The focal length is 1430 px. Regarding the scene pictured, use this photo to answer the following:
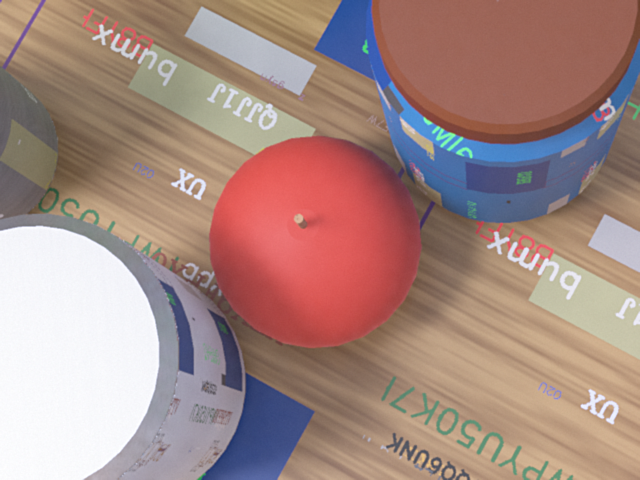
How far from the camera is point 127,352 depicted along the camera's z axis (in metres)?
0.350

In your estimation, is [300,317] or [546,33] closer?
[546,33]

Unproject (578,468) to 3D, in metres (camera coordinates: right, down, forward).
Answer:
(0.080, 0.071, 0.441)

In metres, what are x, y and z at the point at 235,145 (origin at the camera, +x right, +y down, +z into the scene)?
(-0.028, -0.031, 0.470)

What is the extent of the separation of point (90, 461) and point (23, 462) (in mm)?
17

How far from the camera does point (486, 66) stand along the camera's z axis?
346mm

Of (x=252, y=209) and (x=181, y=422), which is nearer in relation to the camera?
(x=181, y=422)

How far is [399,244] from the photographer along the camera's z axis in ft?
1.349

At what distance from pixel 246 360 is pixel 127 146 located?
0.269ft

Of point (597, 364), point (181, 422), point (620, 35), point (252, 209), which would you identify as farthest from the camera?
point (597, 364)

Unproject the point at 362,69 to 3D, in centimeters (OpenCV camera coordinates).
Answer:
(1.4, -5.6, 46.9)

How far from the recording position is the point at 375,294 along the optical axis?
41.0 cm

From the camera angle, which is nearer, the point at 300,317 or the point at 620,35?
the point at 620,35

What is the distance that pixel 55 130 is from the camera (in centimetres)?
47.3

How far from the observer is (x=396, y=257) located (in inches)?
16.16

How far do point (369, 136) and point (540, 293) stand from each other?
0.075 metres

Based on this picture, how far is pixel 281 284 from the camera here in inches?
15.93

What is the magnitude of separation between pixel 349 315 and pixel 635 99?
12.4 cm

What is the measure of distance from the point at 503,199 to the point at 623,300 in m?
0.064

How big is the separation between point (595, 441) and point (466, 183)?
10.0 cm

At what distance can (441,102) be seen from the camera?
0.346m

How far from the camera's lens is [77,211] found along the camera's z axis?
0.472 metres

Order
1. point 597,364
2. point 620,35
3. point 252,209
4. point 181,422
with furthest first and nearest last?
1. point 597,364
2. point 252,209
3. point 181,422
4. point 620,35
